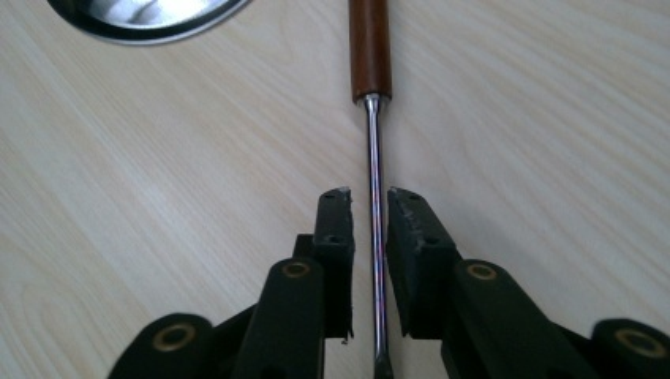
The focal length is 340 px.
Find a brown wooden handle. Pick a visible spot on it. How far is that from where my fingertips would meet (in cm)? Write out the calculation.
Where the fingertips would meet: pixel (361, 209), depth ~ 11.2 cm
Brown wooden handle: pixel (364, 79), depth ~ 14.5 cm
Forward = object depth - fingertip depth = 14.5 - 11.2 = 3.3 cm
Right of the fingertips ~ 0.4 cm
Down from the fingertips ~ -5.3 cm
Total distance = sqrt(forward**2 + right**2 + down**2) = sqrt(3.3**2 + 0.4**2 + (-5.3)**2) = 6.3 cm
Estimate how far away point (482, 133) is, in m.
0.150
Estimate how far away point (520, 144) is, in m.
0.147
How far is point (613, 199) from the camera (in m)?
0.140
